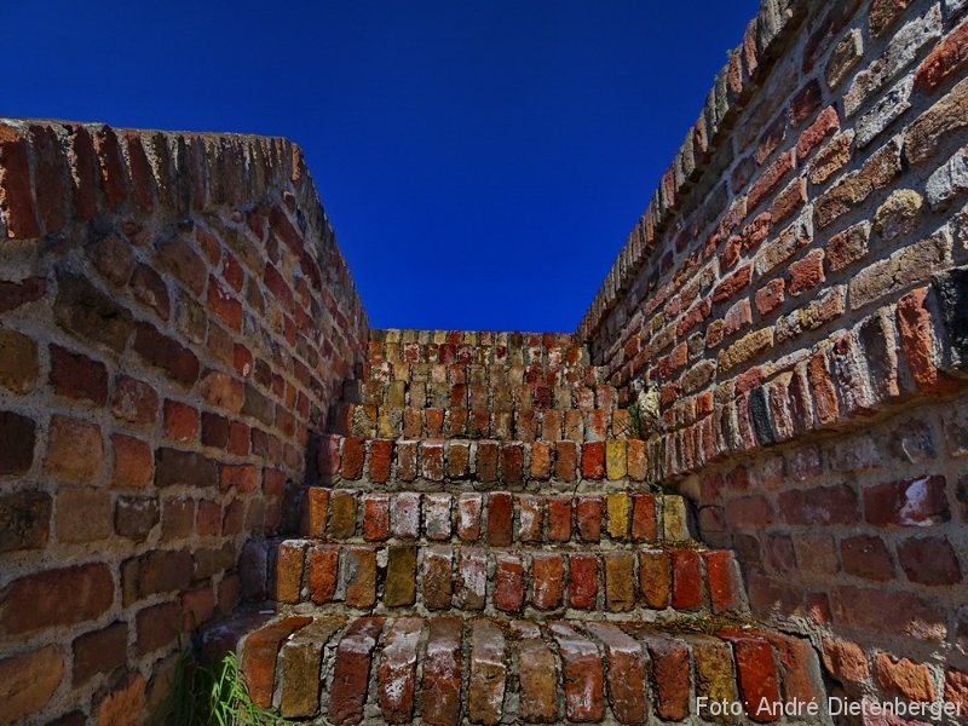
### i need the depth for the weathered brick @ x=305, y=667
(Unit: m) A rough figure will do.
It's 1.15 m away.

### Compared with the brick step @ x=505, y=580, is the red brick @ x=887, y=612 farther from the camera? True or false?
false

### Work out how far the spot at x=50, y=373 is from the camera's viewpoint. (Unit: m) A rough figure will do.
I'd say 0.87 m.

